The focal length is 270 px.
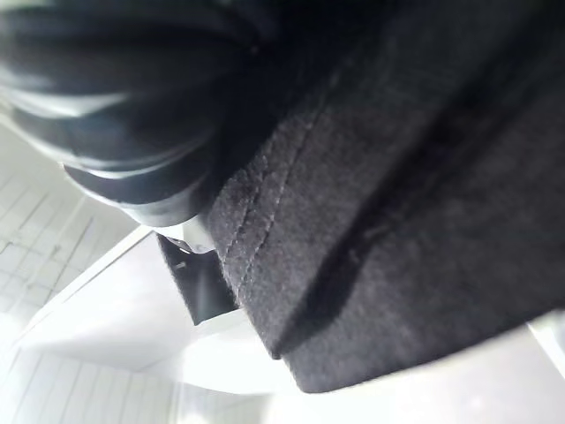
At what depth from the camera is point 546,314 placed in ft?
0.214

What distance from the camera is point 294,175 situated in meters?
0.063

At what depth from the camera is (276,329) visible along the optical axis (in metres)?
0.070

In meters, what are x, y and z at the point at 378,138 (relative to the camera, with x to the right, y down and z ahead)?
(0.030, -0.024, 0.078)

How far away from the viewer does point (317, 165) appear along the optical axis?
0.064 meters

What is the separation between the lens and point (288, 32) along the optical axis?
0.053m

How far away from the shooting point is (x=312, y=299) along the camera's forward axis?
0.069m

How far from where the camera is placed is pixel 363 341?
6.7 cm

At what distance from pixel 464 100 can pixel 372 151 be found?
0.025 m

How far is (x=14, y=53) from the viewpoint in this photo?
0.042 m

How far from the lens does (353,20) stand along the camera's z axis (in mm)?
46

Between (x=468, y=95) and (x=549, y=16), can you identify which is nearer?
(x=549, y=16)

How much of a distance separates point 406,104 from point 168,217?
74mm

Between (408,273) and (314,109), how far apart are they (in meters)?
0.057

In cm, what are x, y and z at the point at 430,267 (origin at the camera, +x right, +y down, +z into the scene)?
(4.6, 1.4, 8.0)

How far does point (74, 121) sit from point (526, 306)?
0.114 metres

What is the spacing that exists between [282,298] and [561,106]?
3.25 inches

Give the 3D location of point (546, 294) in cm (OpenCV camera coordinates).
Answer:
(6.7, 1.8, 6.5)

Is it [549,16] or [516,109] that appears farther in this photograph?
[516,109]

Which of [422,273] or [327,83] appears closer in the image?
[327,83]

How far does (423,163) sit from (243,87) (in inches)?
2.09
